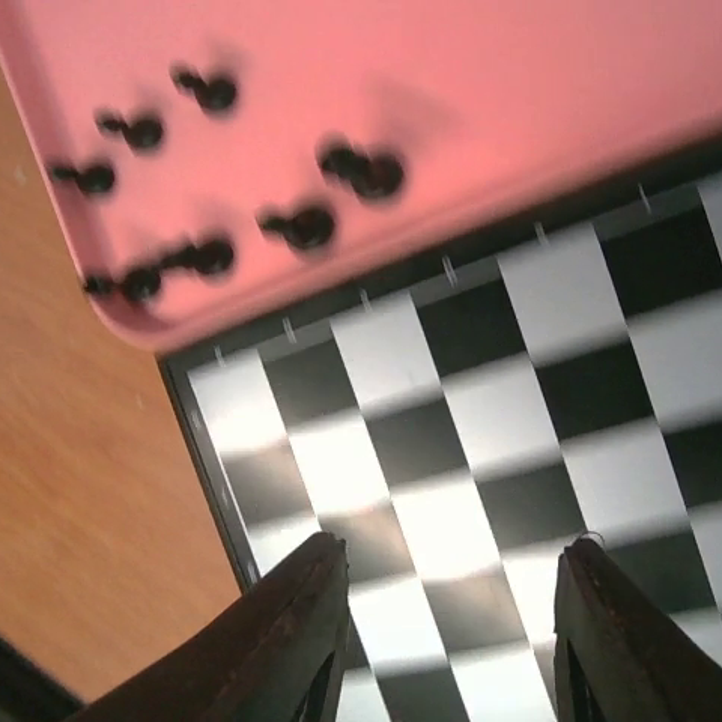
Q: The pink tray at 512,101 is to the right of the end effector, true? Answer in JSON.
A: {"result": true}
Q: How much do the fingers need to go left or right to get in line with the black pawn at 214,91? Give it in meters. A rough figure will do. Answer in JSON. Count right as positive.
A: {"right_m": -0.09}
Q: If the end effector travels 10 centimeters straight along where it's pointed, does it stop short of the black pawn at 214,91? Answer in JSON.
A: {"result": true}
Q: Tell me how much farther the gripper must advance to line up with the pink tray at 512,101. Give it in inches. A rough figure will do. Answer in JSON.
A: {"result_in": 6}
